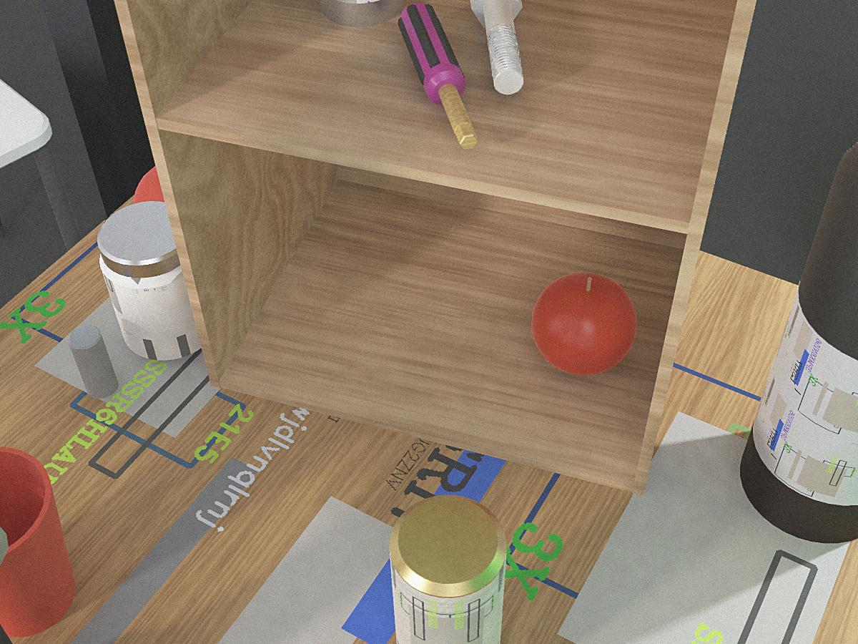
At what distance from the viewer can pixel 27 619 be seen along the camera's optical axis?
589 mm

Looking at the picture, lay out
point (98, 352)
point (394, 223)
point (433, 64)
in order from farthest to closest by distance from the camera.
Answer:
1. point (394, 223)
2. point (98, 352)
3. point (433, 64)

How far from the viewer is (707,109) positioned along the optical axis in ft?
1.846

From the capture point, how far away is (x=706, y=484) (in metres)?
0.667

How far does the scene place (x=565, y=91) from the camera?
0.575 metres

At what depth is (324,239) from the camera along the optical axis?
0.813m

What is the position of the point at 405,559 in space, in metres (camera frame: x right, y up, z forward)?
(-0.011, -0.105, 0.482)

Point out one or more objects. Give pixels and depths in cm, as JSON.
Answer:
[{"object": "screwdriver", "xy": [437, 66], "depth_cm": 55.6}, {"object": "bolt", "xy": [501, 41], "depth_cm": 57.3}]

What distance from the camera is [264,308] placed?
2.510 feet

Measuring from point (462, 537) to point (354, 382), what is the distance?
244 mm

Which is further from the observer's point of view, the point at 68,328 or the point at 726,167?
the point at 726,167

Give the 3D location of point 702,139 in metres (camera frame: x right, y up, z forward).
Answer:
(0.137, 0.092, 0.546)

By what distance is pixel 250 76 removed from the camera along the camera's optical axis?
58.9cm

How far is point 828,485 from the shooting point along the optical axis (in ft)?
1.963

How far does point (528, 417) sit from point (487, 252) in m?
0.155

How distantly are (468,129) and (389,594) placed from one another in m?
0.268

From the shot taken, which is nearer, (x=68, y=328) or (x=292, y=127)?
(x=292, y=127)

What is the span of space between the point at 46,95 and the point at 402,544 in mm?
2233
